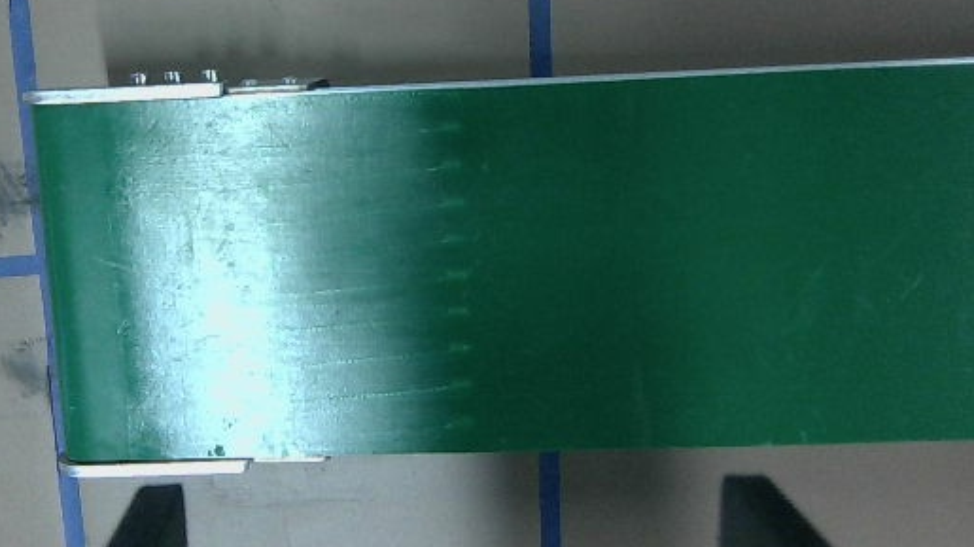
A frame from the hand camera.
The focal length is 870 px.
Prompt: In which direction and by how much should the end effector translate sideways to align with the green conveyor belt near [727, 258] (centimetres)? Just the number. Use signs: + is right.
Response: 12.6

Prompt: how far do I still have to push forward to be even with the green conveyor belt
Give it in centimetres. Just the number.
Response: 18.8

